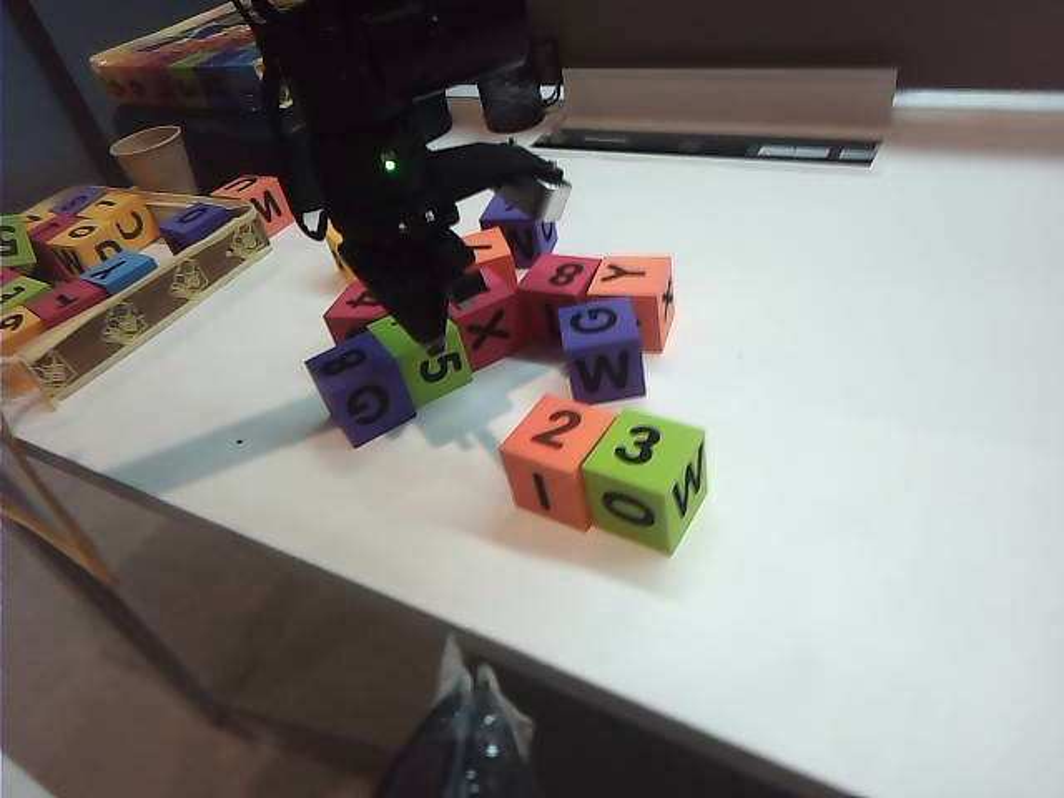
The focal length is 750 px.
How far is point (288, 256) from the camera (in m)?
0.77
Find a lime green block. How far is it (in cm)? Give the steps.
Pixel: (644, 472)
Edges: (624, 534), (667, 421)
Span in pixels = sqrt((667 - 624)^2 + (534 - 421)^2) = 121 px
Actual span ≈ 6.7 cm
Distance = focal length * actual span / span in pixels = 750 * 6.7 / 121 = 41.5 cm
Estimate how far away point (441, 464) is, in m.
0.50
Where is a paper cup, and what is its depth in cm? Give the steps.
Pixel: (153, 157)
Edges: (126, 173), (187, 156)
Span in pixels = sqrt((187 - 126)^2 + (173 - 156)^2) = 63 px
Actual span ≈ 6.6 cm
Distance = focal length * actual span / span in pixels = 750 * 6.6 / 63 = 78.6 cm
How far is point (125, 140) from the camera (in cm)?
84.7
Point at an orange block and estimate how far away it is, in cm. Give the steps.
Pixel: (544, 453)
Edges: (539, 512), (565, 399)
Span in pixels = sqrt((565 - 539)^2 + (512 - 399)^2) = 116 px
Actual span ≈ 6.8 cm
Distance = focal length * actual span / span in pixels = 750 * 6.8 / 116 = 44.0 cm
